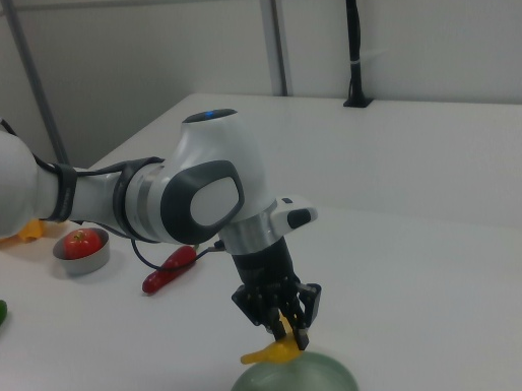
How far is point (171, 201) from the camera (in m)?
0.671
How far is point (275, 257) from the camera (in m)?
0.798
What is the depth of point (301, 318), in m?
0.854
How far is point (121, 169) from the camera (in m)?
0.753
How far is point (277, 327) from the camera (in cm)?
88.2
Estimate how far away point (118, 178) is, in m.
0.741
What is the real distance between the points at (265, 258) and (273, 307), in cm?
9.5
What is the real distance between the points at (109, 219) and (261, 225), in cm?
18.6
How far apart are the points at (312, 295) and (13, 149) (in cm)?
42.0
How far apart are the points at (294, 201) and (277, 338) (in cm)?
20.9
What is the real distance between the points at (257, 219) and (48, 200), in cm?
24.4
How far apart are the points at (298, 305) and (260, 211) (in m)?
0.168
